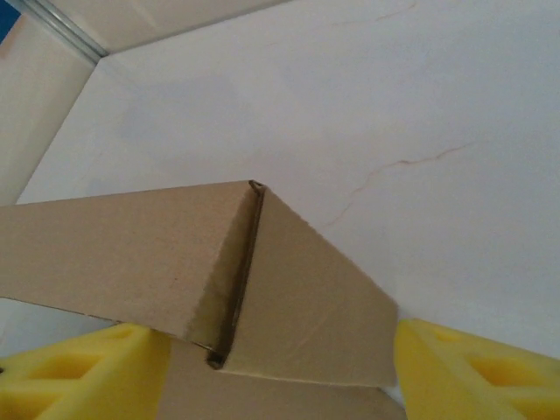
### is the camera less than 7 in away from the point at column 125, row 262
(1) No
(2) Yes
2

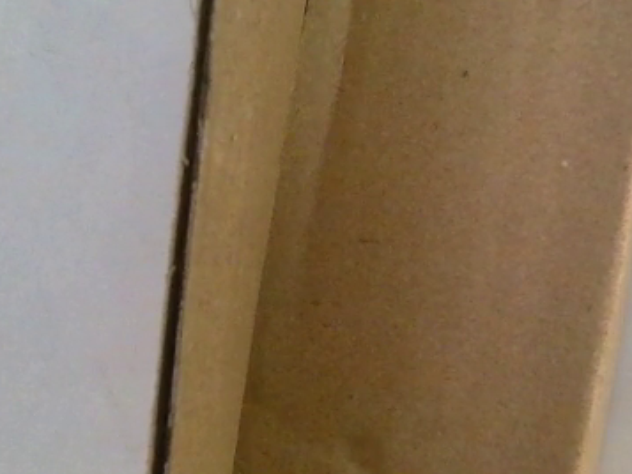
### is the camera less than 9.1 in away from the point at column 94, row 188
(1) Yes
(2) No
2

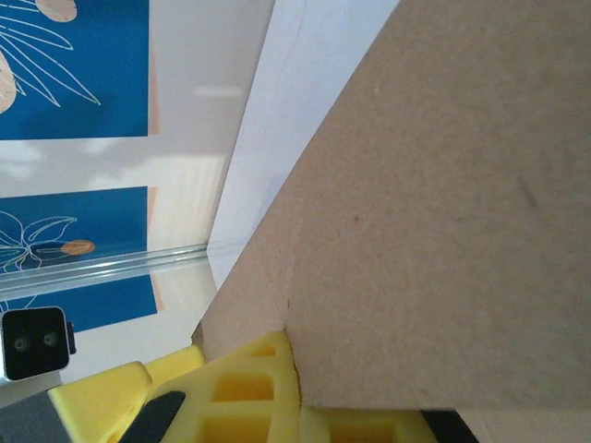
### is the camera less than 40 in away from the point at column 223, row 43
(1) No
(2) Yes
2

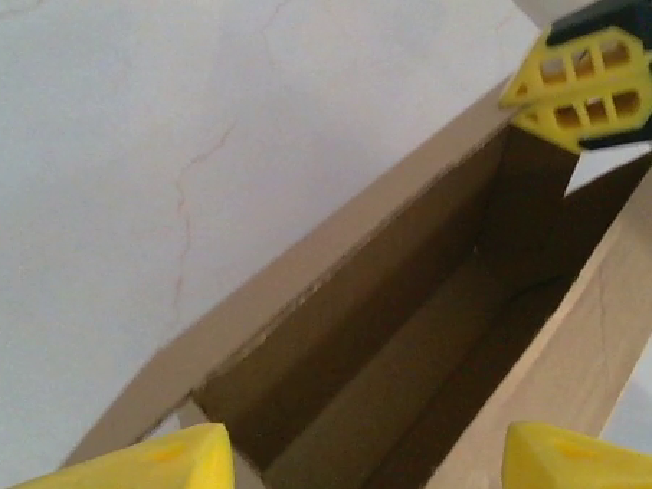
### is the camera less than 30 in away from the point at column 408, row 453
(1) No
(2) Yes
2

